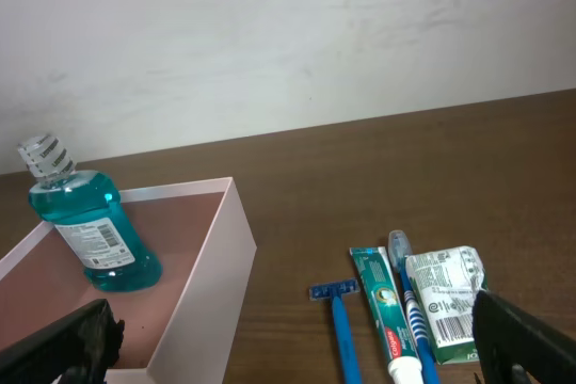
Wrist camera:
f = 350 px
Is the toothbrush at x=400, y=245 positioned less than 20 in from the arm's fingertips? (Y/N)
Y
Tell me how much farther the gripper must advance to line up with the teal bottle.
7.5 in from the fingertips.
How far forward of the tool tip is the toothpaste tube at x=371, y=261, along the tool axis?
Looks like 7.3 in.
Relative to where the hand is now, is the toothpaste tube at x=371, y=261 left or right?
Right for the toothpaste tube at x=371, y=261.
How far apart sideways are the gripper tips and the teal bottle, and in what direction?
Maybe 6.9 in left.
